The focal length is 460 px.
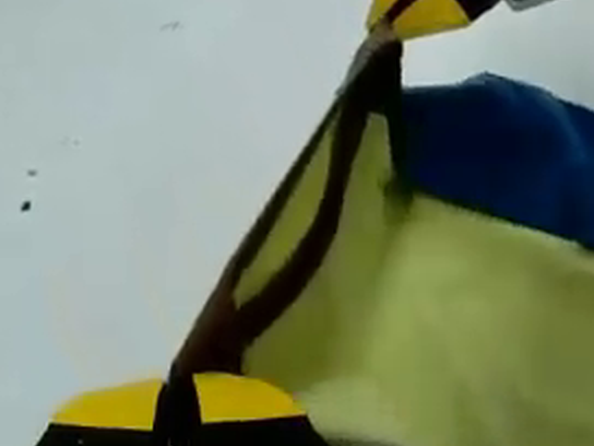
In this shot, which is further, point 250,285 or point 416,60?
point 416,60

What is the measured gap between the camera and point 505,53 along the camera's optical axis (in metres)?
0.335

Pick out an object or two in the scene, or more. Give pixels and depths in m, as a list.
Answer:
- garment (520,339): 0.214 m
- table (18,143): 0.339 m

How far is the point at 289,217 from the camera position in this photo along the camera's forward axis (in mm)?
169

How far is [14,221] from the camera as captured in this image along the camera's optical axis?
0.952 ft

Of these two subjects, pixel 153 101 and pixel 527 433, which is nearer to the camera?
pixel 527 433

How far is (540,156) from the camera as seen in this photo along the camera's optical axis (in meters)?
0.251

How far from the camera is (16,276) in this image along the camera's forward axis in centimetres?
26.4

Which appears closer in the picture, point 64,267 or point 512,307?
point 512,307

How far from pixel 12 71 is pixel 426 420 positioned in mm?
492

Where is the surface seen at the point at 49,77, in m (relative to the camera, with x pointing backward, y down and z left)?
(-0.388, -0.140, 0.237)

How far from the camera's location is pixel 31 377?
0.739 ft

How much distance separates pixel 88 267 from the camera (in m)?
0.265

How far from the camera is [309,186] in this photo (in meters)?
0.176

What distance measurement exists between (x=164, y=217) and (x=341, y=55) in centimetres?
18.8

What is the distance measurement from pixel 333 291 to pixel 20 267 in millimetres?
201

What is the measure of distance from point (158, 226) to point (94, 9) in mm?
338

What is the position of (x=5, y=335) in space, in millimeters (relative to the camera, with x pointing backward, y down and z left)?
(-240, 76, 174)
